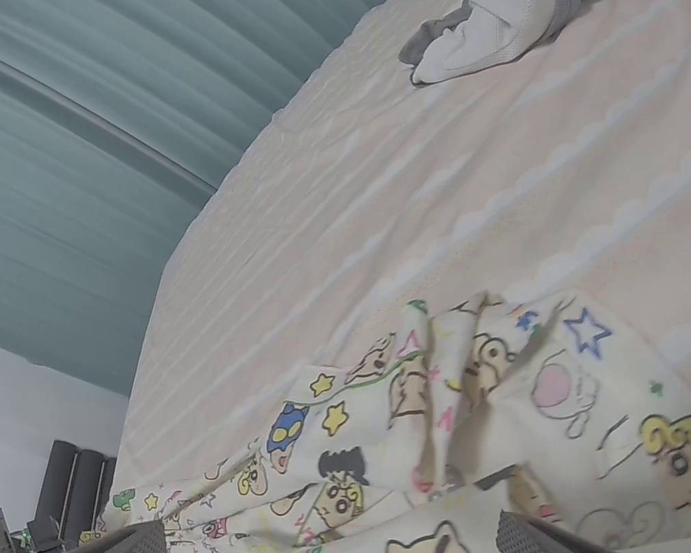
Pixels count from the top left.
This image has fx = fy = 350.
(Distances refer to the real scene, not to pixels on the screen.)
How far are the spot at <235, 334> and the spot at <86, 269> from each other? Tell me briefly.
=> Around 1.622 m, point to point.
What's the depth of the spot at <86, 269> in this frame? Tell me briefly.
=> Approximately 1.590 m.
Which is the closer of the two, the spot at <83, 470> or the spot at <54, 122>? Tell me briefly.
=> Closer: the spot at <54, 122>
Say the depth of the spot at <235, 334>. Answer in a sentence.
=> It's 0.494 m away.
